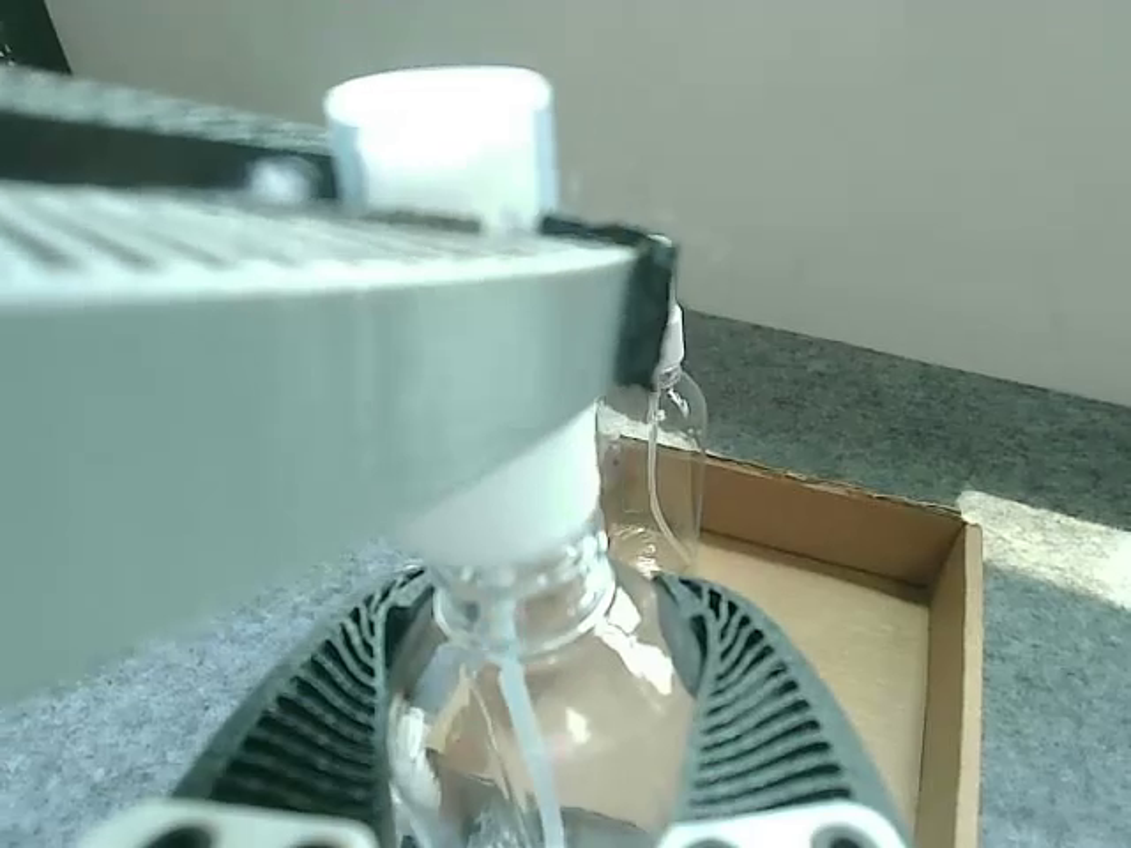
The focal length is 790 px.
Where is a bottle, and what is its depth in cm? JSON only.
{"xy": [539, 723], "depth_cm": 9.8}
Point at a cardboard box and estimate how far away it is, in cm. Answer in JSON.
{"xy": [870, 578], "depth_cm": 32.7}
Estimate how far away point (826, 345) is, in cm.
46.8
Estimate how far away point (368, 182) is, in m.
0.07
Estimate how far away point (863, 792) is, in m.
0.08
